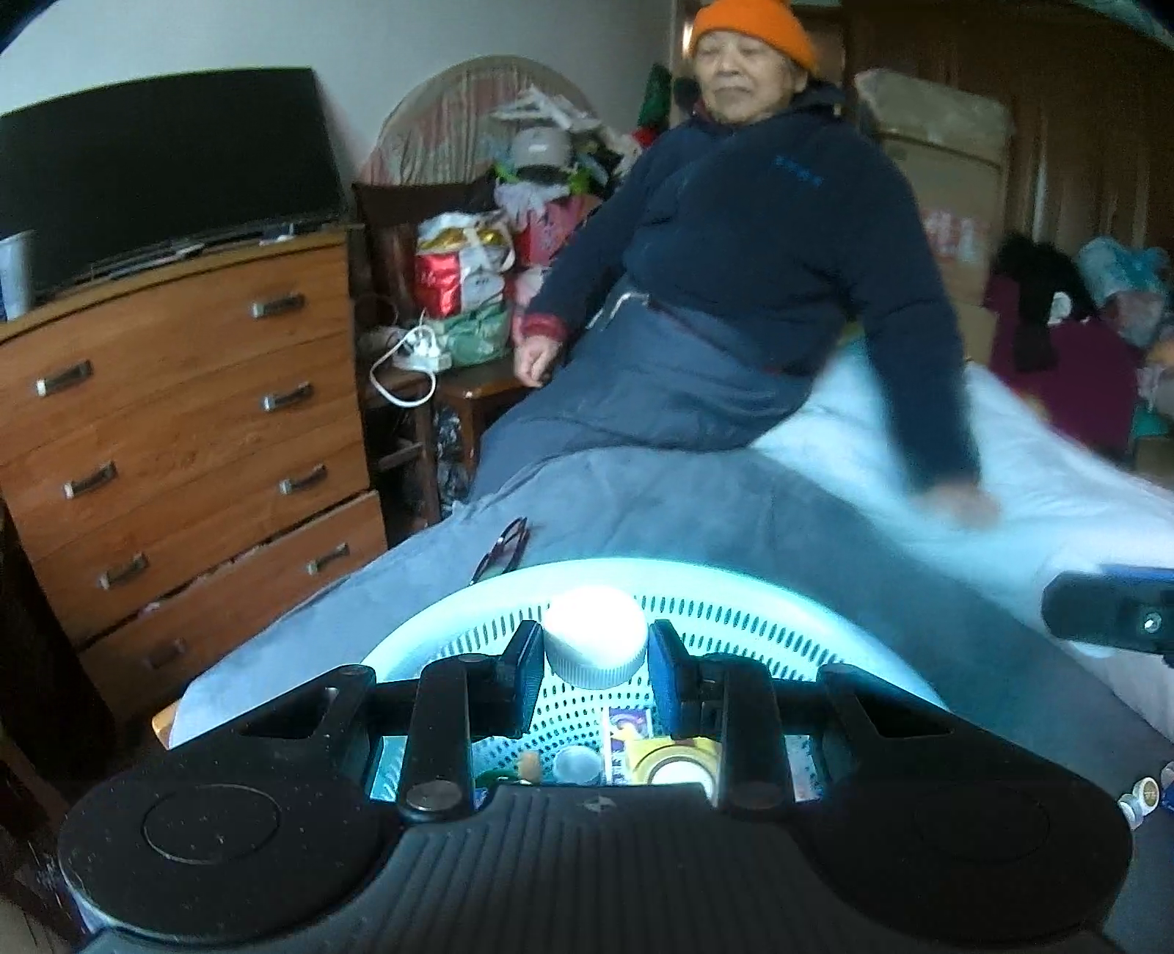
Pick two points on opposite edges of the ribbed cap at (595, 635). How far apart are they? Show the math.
Actual size ~ 3.0 cm
Edge pixels: (589, 586), (603, 689)
Size in the image = sqrt((603 - 589)**2 + (689 - 586)**2) = 104 px
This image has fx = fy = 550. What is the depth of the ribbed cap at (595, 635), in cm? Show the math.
Distance = focal length * actual size / size in the image = 550 * 3.0 / 104 = 15.9 cm
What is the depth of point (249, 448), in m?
0.92
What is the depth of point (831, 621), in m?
0.36
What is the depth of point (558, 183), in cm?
157.3
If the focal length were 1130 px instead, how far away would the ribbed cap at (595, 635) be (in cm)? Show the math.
Distance = focal length * actual size / size in the image = 1130 * 3.0 / 104 = 32.6 cm
